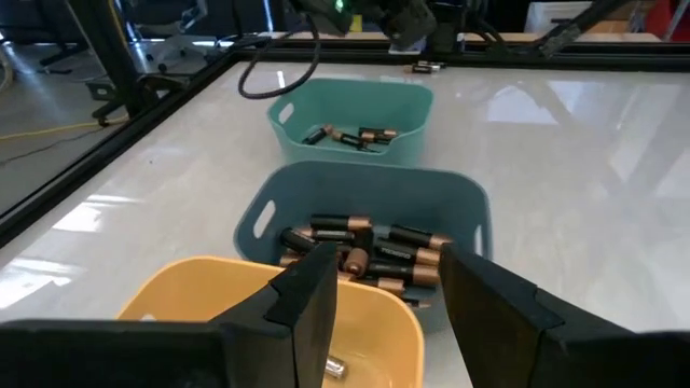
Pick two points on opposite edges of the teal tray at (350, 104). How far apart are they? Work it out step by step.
Real size ≈ 16.7 cm
Edge pixels: (268, 119), (426, 123)
Apparent size = √((426 − 268)² + (123 − 119)²) = 158 px
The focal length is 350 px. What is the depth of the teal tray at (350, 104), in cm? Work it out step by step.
Distance from the camera = focal length × real size ÷ apparent size = 350 × 16.7 ÷ 158 = 37.0 cm
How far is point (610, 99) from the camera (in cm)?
43.7
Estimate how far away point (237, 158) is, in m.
0.396
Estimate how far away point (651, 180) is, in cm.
32.0
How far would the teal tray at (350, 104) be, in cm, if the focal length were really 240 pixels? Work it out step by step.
Distance from the camera = focal length × real size ÷ apparent size = 240 × 16.7 ÷ 158 = 25.4 cm
